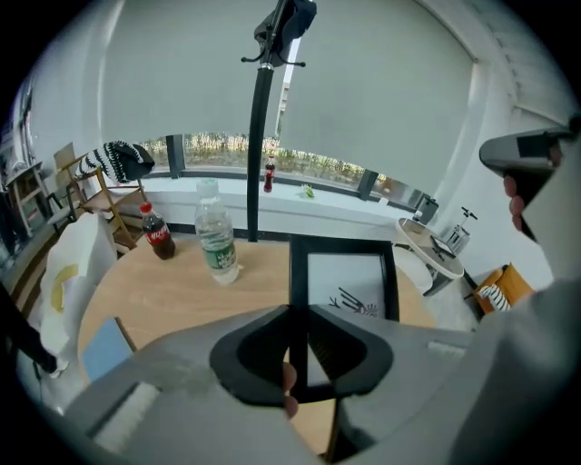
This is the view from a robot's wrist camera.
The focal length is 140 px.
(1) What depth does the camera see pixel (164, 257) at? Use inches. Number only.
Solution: 11.3
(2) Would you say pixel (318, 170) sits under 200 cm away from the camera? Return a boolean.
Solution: true
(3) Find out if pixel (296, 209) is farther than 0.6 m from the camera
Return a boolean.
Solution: true
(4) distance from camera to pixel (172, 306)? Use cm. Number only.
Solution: 21.9
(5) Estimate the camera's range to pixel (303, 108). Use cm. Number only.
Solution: 67.8
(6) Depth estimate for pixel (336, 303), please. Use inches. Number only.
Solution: 4.5
